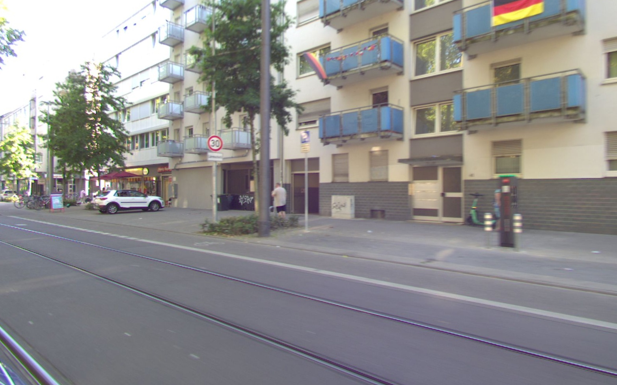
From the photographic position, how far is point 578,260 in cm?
811

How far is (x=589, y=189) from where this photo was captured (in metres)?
12.0

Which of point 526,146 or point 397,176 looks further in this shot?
point 397,176

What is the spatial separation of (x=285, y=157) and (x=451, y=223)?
32.6 feet

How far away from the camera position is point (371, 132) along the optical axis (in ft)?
57.2

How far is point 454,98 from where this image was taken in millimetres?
15092

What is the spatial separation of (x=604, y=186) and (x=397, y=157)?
730 cm

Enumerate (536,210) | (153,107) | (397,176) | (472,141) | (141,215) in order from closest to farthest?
(536,210)
(472,141)
(397,176)
(141,215)
(153,107)

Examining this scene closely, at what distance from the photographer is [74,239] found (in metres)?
12.4

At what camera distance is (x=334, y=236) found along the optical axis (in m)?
12.7

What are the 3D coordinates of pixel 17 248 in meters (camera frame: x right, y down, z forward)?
(-7.60, 1.42, 10.52)

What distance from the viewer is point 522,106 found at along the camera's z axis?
12064mm

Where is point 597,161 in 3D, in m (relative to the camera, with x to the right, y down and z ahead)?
(8.87, -0.91, 11.84)

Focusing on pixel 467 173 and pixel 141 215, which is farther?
pixel 141 215

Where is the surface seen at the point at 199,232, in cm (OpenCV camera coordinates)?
(-400, 142, 1467)

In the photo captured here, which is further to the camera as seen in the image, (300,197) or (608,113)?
(300,197)

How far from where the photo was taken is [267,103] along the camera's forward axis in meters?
12.6

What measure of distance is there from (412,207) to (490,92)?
5532 mm

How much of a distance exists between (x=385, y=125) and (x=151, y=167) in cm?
2571

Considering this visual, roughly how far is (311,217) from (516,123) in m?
10.4

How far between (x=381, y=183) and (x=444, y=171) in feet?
9.32

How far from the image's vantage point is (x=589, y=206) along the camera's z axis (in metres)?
12.0

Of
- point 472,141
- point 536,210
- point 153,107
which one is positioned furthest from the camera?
point 153,107
